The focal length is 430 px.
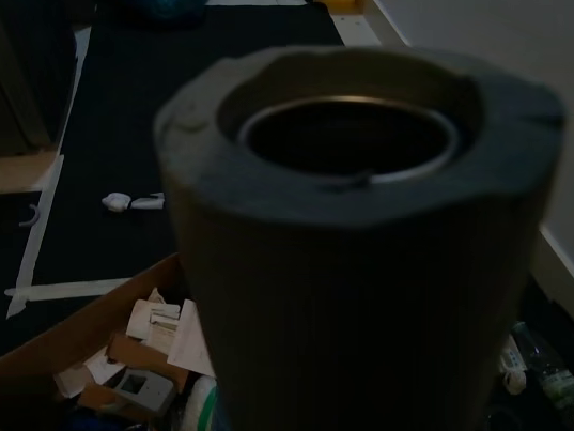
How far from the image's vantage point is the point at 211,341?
7.3 cm

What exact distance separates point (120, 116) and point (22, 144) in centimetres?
22.3

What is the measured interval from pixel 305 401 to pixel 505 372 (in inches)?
29.10

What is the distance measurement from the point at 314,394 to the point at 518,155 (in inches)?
1.78

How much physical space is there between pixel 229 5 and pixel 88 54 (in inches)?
19.84

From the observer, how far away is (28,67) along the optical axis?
0.796 metres

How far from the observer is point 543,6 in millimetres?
776

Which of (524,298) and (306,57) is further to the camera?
(524,298)

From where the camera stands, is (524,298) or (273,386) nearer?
(273,386)

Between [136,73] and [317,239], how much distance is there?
1.223 m

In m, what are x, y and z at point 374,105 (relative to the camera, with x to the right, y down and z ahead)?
(0.015, -0.019, 0.076)

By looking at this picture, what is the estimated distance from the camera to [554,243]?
80.3 centimetres

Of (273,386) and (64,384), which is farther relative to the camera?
(64,384)

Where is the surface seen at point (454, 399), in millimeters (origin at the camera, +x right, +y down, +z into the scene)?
(27, 30, 74)

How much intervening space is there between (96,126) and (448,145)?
1060 millimetres

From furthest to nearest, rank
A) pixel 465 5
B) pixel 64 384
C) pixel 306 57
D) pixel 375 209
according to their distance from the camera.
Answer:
pixel 465 5, pixel 64 384, pixel 306 57, pixel 375 209

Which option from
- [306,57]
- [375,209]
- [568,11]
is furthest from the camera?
[568,11]

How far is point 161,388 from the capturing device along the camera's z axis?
0.538 meters

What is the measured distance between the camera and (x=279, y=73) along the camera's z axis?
3.01 inches

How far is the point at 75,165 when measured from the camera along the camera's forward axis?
91.8 cm

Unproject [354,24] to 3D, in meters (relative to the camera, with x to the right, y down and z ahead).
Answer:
(0.222, -0.628, 1.423)

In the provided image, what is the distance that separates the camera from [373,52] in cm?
7.4

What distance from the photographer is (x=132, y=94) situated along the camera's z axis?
108.0 cm
